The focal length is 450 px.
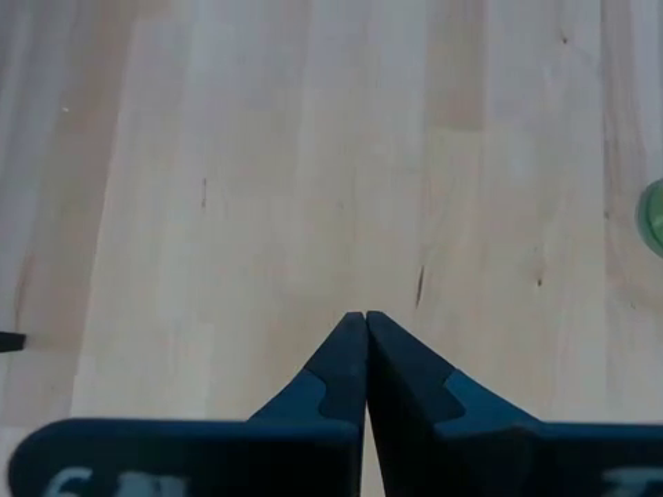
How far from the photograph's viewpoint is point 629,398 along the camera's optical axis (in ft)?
1.056

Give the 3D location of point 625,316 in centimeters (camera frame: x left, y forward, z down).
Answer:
(-21.5, 33.1, 5.0)

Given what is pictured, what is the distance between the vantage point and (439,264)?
1.089 ft

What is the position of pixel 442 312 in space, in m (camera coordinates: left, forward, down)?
(-0.080, 0.326, 0.047)

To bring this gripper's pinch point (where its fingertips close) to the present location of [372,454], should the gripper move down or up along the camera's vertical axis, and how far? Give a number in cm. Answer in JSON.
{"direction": "down", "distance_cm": 12.3}

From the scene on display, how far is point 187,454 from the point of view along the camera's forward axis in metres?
0.035

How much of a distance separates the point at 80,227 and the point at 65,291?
4.9 centimetres

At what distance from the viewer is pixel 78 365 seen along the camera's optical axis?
30.9cm

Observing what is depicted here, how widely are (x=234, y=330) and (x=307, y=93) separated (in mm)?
190

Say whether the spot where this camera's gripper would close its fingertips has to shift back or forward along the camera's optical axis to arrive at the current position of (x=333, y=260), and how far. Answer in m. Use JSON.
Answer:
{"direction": "forward", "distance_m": 0.220}

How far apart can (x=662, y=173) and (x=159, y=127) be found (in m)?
0.391

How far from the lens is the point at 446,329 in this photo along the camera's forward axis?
1.064ft

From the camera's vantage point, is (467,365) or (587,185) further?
(587,185)

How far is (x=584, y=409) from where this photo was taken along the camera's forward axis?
12.57 inches

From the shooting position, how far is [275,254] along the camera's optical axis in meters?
0.328

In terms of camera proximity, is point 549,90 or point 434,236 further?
point 549,90

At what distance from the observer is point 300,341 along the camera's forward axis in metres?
0.319

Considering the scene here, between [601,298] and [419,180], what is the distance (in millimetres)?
160

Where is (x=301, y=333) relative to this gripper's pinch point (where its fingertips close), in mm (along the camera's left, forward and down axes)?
(28, 210, 41)

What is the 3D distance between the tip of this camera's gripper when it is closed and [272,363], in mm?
220

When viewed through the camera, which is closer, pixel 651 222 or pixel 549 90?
pixel 651 222

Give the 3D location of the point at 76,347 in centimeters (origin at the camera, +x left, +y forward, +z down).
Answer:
(18.2, 31.1, 7.0)

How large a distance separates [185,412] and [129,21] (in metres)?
0.307

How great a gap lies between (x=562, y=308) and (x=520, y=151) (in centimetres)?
12.3

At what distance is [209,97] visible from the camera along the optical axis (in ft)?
1.134
